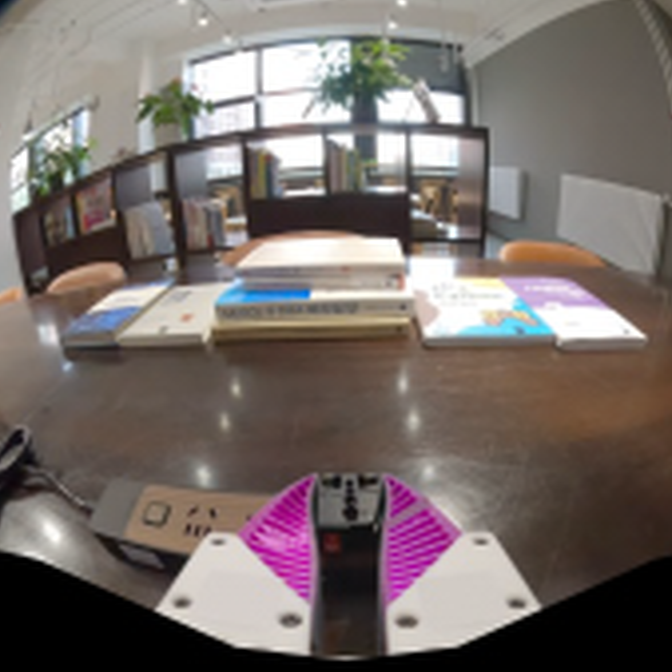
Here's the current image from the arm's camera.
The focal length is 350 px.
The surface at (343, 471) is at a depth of 265 mm.
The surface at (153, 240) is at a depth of 1771 mm.
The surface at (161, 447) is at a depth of 291 mm.
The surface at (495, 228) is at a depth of 5078 mm.
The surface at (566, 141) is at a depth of 2705 mm.
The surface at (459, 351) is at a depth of 422 mm.
